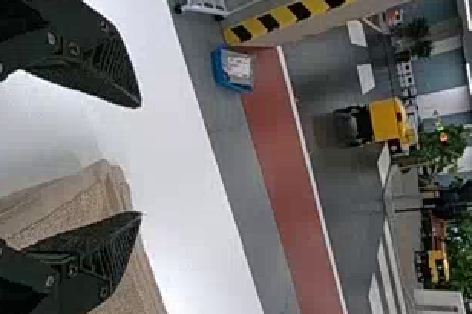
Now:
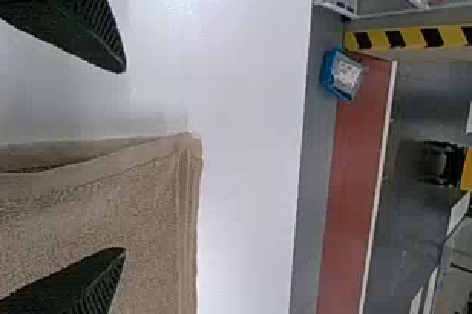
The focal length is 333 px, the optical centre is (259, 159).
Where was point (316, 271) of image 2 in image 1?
[283, 262]
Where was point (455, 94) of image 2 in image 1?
[341, 62]
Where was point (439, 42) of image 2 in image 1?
[306, 13]
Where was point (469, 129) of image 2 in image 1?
[364, 90]
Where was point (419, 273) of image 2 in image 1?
[373, 228]
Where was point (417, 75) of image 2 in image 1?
[302, 54]
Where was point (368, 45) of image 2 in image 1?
[248, 35]
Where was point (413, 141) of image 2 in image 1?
[322, 114]
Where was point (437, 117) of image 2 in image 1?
[334, 86]
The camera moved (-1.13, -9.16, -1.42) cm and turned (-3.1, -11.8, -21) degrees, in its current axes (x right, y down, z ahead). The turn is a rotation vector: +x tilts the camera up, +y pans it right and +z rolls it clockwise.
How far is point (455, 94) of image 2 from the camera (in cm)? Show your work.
Same point in image 1: (341, 62)
Lens distortion: small
Corrected for the turn = (341, 62) rotated by (3.1, 11.8, 21) degrees = (456, 86)
Disparity in y = 86 − 94 = -8 px, too small to triangulate
Estimated depth ≈ 453.3 cm
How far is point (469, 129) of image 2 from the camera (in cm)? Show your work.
Same point in image 1: (364, 90)
Lens distortion: small
Corrected for the turn = (364, 90) rotated by (3.1, 11.8, 21) degrees = (470, 124)
Disparity in y = 124 − 129 = -5 px, too small to triangulate
Estimated depth ≈ 575.1 cm
